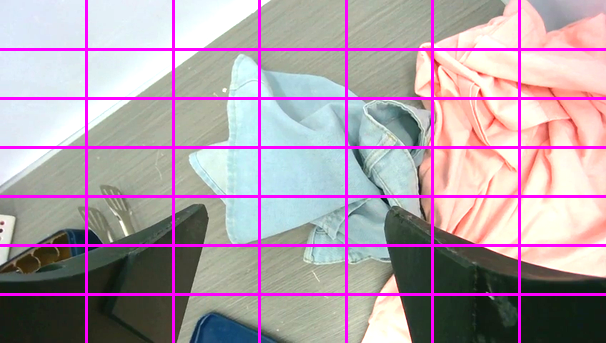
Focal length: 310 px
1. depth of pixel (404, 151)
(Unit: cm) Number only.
30.0
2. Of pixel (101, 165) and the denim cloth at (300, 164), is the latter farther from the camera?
Nope.
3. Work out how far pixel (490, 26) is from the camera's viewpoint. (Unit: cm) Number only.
33.8
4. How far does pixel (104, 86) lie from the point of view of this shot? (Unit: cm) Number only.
57.0
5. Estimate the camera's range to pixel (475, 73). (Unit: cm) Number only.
32.4
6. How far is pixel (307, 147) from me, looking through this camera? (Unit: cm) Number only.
33.3
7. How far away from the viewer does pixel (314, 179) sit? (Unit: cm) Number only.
33.9
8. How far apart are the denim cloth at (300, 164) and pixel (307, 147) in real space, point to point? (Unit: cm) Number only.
2.8
